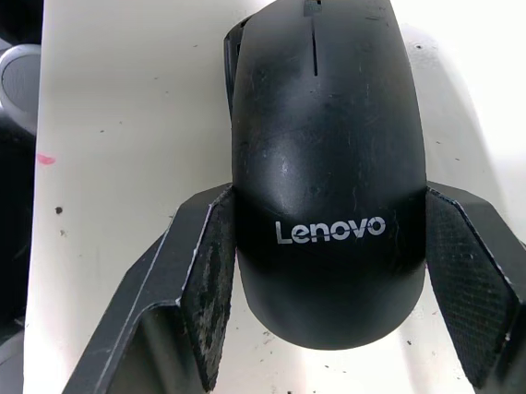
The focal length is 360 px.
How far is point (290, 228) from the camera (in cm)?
8.3
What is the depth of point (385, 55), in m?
0.100
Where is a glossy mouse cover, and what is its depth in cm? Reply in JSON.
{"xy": [330, 168], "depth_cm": 8.4}
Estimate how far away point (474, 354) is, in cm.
6.6
